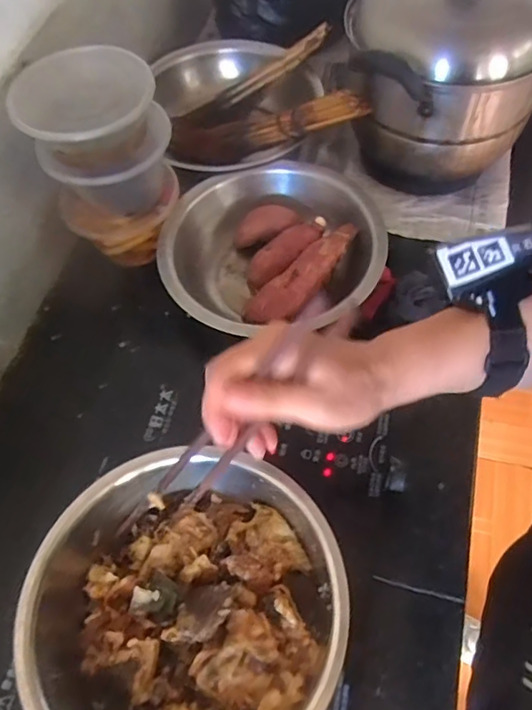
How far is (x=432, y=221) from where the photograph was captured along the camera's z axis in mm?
739

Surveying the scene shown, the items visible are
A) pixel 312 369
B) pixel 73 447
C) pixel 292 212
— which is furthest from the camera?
pixel 292 212

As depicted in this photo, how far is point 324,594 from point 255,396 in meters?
0.189

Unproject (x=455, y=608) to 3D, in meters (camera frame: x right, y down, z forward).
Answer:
(0.172, 0.229, 0.501)

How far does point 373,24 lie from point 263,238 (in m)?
0.269

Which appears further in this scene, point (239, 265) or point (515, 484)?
point (515, 484)

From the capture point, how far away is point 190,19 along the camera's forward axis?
0.931m

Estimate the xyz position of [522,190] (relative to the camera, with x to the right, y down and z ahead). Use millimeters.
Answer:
(613, -392, 1315)

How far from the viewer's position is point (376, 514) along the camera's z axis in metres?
0.546

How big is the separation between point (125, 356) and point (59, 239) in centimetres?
17.0

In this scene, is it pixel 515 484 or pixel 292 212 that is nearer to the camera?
pixel 292 212

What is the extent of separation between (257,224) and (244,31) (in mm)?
374

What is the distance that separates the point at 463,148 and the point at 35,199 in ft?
1.648

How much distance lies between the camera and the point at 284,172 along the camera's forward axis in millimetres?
708

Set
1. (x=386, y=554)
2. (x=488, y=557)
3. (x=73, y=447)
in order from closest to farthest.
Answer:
(x=386, y=554) → (x=73, y=447) → (x=488, y=557)

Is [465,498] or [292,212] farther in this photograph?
[292,212]

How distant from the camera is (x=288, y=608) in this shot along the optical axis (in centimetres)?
39.6

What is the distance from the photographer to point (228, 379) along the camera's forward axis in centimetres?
31.4

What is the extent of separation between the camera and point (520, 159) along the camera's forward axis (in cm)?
122.3

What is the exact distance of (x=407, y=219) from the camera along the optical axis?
74.0cm

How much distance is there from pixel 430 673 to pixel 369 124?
596 millimetres

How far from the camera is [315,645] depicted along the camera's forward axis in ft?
1.308

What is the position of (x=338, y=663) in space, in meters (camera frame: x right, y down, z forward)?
(0.048, 0.202, 0.366)
